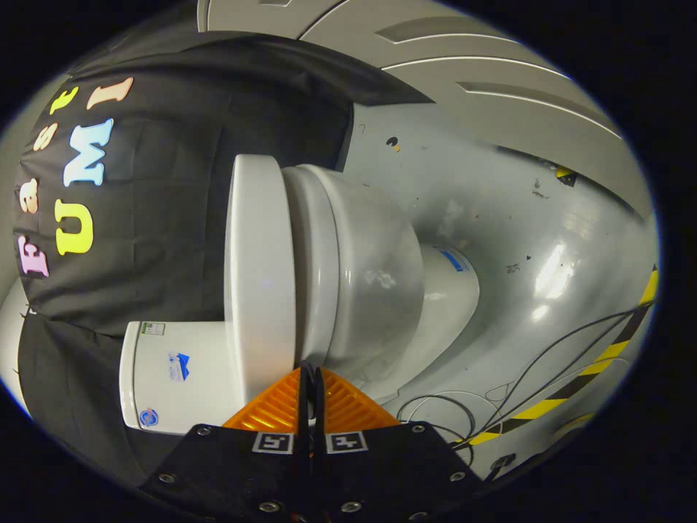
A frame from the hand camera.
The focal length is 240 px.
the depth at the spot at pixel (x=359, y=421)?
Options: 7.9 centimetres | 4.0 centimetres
7.9 centimetres
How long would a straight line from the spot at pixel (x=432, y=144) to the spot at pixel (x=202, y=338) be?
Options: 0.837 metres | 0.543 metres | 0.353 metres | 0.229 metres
0.837 metres
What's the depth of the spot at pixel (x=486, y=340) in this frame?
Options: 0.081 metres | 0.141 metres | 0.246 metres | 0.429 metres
0.429 metres
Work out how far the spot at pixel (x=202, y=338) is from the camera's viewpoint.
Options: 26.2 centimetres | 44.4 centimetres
44.4 centimetres
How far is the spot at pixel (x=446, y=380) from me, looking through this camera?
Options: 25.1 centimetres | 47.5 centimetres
47.5 centimetres
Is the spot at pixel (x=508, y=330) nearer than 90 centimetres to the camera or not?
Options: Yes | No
Yes
